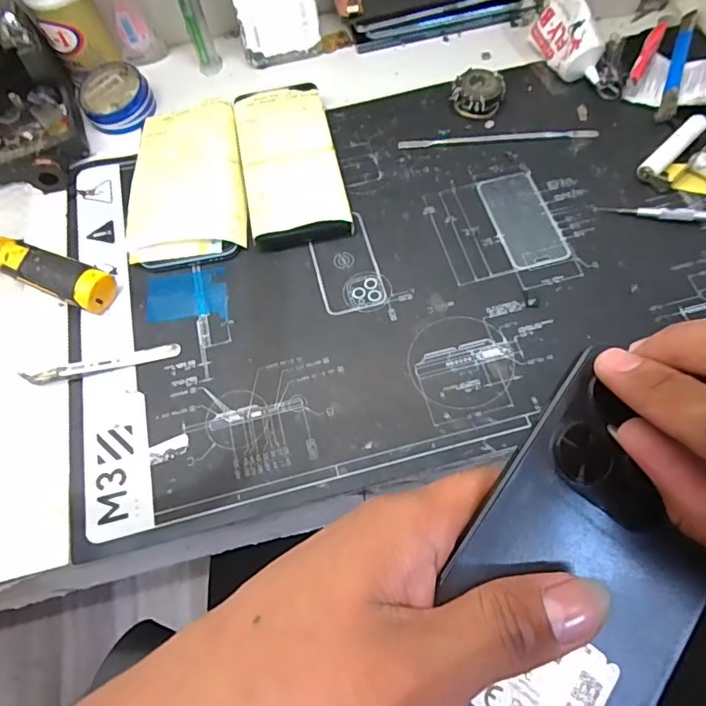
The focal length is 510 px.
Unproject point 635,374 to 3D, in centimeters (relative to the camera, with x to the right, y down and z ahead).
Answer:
(9.0, 0.7, 16.4)

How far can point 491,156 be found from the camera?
432mm

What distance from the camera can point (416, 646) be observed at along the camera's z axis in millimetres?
124

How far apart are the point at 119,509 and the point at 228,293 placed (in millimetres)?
170

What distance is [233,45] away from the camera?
20.33 inches

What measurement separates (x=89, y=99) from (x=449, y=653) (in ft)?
1.731

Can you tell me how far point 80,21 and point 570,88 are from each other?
1.420ft

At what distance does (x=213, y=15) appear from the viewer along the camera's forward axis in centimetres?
50.4

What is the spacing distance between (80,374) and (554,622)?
342 millimetres

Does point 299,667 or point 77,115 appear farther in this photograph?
point 77,115

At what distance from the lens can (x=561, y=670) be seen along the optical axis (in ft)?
0.507

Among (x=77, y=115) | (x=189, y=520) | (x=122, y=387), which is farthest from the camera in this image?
(x=77, y=115)

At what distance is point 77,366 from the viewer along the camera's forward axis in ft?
1.208

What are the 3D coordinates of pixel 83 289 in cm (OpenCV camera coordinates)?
(-19.5, -4.6, 37.1)

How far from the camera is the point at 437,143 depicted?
442 mm

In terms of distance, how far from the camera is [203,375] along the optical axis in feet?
1.200

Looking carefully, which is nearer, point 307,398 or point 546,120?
point 307,398

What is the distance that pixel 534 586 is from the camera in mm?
150

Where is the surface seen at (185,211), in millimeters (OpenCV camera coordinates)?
(-133, -112, 406)

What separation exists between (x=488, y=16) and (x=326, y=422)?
1.412ft

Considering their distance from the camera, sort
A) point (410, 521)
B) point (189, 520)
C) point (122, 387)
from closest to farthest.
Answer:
1. point (410, 521)
2. point (189, 520)
3. point (122, 387)

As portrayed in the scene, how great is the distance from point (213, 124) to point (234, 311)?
0.176 m
